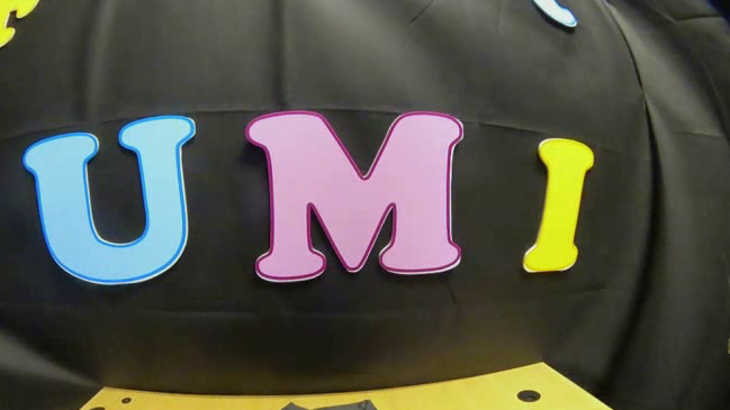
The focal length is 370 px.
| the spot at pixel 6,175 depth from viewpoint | 426mm. |
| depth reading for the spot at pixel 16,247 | 444mm. |
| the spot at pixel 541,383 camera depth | 678mm. |
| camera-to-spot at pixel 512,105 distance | 654mm. |
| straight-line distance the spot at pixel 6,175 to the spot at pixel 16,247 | 168mm. |
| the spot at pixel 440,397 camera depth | 660mm. |
